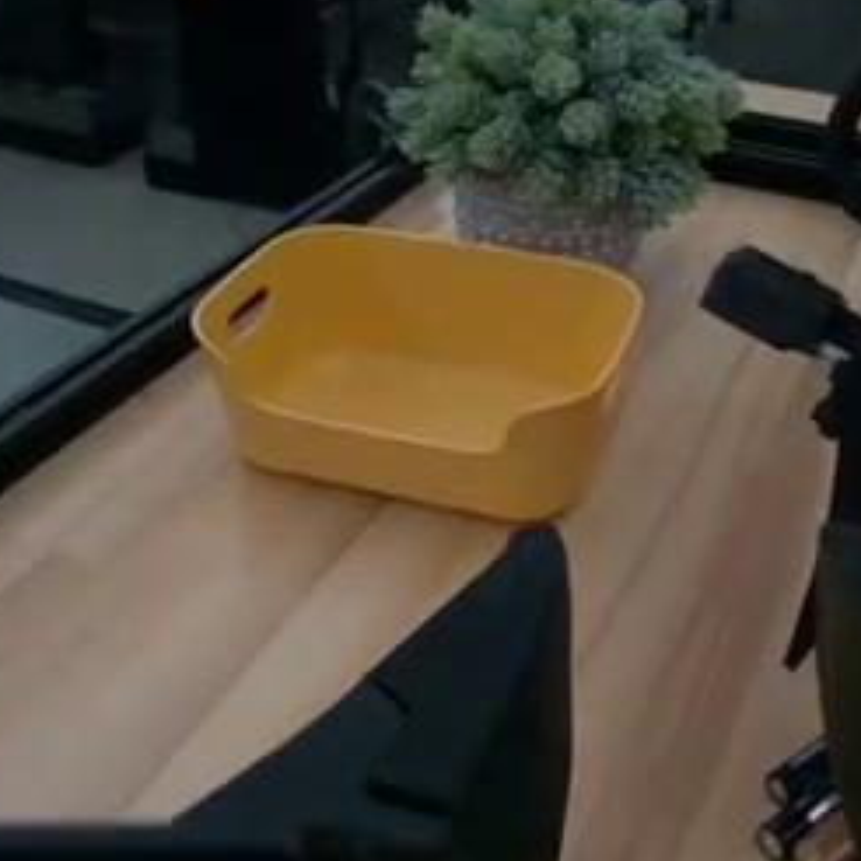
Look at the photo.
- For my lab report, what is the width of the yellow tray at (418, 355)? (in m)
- 0.153 m
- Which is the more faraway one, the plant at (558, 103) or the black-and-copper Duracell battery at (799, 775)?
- The plant is deeper.
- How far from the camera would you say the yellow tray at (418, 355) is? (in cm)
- Roughly 48.5 cm.
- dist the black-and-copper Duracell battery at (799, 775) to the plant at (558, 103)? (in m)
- It's about 0.288 m.
